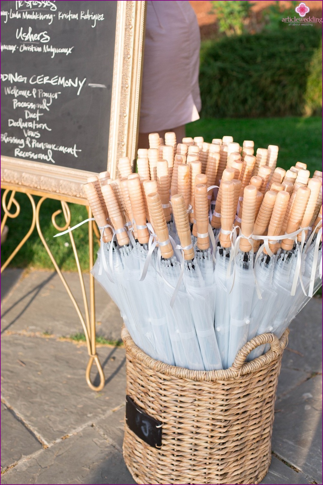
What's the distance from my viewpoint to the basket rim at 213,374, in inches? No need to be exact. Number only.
61
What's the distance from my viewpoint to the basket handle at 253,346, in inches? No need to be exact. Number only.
61
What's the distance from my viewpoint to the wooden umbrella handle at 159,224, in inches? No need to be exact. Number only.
56
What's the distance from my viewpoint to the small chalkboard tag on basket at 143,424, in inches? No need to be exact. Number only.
66
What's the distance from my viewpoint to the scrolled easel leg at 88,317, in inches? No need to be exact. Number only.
87
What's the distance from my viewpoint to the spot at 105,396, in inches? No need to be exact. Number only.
83
